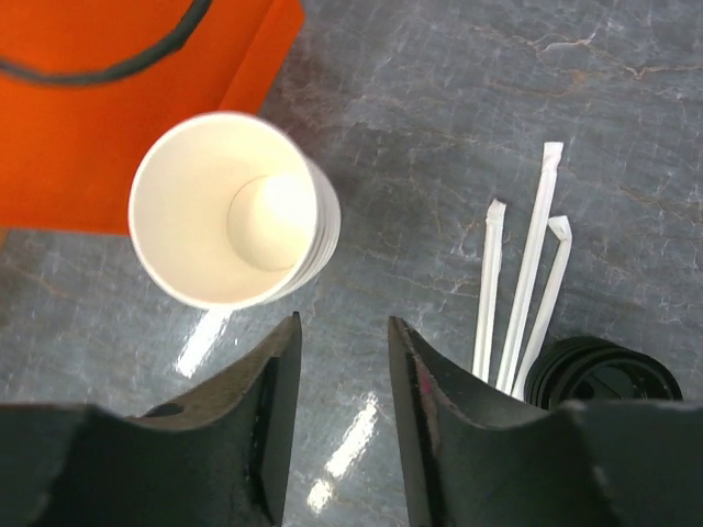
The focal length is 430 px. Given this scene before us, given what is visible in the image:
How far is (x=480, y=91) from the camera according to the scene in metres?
0.343

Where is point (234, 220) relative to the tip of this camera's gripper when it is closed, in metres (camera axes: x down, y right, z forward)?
(-0.050, -0.073, 0.133)

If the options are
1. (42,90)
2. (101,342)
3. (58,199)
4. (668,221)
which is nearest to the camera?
(42,90)

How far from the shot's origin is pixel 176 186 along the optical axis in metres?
0.215

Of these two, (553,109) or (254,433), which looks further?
(553,109)

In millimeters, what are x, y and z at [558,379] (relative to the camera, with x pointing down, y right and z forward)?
(82, 149, 304)

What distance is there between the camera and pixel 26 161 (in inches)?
7.38

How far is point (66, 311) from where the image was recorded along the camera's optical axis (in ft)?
1.263

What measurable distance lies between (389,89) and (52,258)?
333 mm

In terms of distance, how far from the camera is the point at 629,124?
33.4 cm

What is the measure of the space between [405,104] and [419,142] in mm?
32

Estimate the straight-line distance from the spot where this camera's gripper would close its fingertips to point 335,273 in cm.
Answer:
21.2

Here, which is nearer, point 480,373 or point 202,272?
point 202,272

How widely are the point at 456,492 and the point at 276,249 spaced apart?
23.7 cm

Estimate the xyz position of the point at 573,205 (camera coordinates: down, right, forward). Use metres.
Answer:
(-0.047, 0.179, 0.340)

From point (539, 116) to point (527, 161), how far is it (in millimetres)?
37

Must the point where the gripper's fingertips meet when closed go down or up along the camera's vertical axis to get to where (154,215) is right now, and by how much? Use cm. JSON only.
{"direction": "up", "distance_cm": 4.4}

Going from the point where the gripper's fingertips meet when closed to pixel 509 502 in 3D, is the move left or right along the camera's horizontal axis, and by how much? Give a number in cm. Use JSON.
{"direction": "right", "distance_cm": 2.0}

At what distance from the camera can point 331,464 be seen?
0.368 meters

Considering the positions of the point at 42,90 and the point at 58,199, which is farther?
the point at 58,199

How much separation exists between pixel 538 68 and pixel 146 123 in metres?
0.292

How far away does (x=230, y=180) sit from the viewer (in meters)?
0.258

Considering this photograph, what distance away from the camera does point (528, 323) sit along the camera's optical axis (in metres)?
0.346

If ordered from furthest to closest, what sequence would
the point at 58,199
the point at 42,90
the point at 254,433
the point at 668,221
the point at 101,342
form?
the point at 101,342 → the point at 668,221 → the point at 58,199 → the point at 42,90 → the point at 254,433

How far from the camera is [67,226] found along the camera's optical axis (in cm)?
22.6

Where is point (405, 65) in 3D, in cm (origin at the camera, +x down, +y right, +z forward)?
(-16.2, 4.6, 34.8)
